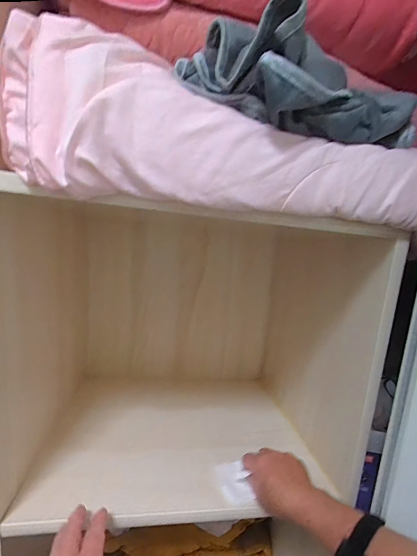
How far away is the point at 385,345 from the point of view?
45.3 centimetres

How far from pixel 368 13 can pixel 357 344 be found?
1.548 feet

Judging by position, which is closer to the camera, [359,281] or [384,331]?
[384,331]

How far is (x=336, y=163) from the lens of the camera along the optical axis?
1.317ft

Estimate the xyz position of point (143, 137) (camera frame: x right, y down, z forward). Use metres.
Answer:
(-0.062, -0.134, 0.368)

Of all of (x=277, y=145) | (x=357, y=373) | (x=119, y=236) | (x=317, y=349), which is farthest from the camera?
(x=119, y=236)

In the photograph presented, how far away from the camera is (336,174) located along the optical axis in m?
0.403

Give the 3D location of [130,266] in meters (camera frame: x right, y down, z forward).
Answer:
(-0.190, -0.022, 0.891)

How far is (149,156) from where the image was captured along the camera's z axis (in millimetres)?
372

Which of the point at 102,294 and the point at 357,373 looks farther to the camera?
the point at 102,294

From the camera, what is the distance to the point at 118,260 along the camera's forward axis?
34.73 inches

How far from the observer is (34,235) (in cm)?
54.2

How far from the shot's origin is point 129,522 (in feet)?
1.432

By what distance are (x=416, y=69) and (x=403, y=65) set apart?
4.6 centimetres

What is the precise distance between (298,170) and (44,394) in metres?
0.525

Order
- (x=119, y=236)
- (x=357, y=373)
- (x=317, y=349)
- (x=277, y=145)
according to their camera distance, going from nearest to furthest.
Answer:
(x=277, y=145) < (x=357, y=373) < (x=317, y=349) < (x=119, y=236)

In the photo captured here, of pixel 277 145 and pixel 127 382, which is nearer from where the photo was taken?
pixel 277 145

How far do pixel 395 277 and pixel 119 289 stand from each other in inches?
25.38

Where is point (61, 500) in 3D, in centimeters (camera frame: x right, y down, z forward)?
(-21.5, 32.5, 48.2)

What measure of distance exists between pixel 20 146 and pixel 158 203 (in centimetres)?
13.6

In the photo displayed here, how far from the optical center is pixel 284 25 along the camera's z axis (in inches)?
13.38

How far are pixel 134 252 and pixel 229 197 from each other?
0.537 m

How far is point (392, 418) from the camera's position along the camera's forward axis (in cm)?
40.8
